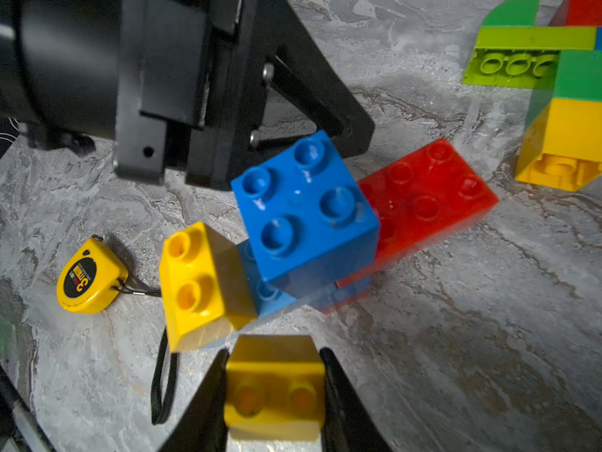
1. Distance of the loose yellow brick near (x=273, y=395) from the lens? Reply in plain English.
Depth: 7.9 centimetres.
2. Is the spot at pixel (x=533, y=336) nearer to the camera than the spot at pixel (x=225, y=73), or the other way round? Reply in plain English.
The spot at pixel (x=225, y=73), by the look of it.
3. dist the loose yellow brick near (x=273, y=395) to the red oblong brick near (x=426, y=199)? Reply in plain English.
Around 8.4 centimetres, point to point.
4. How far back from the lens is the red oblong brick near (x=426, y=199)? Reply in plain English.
10.1 centimetres, roughly.
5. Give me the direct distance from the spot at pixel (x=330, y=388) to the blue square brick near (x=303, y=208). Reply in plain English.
About 5.1 centimetres.
